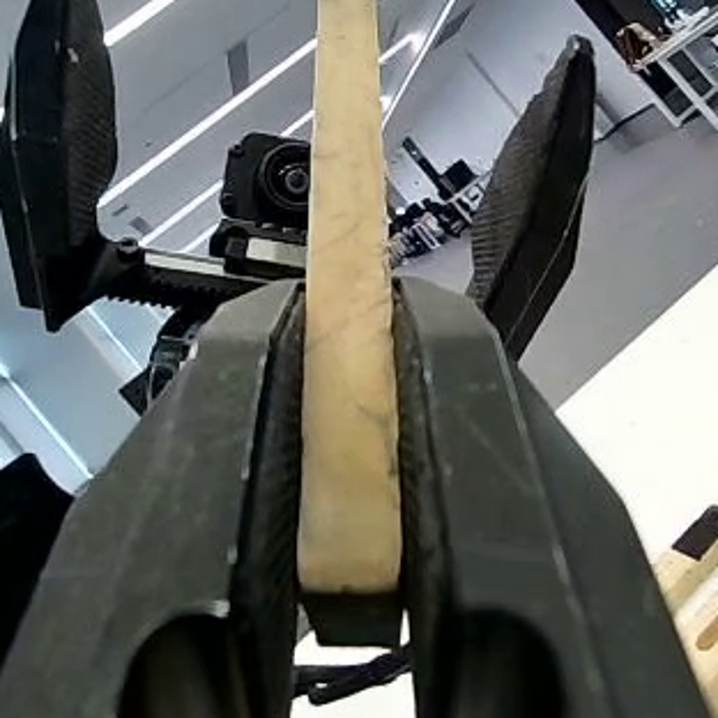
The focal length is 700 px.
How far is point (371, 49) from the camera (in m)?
0.120
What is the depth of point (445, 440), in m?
0.063
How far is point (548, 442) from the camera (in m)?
0.063
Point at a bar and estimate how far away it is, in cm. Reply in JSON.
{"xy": [344, 169], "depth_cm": 10.5}
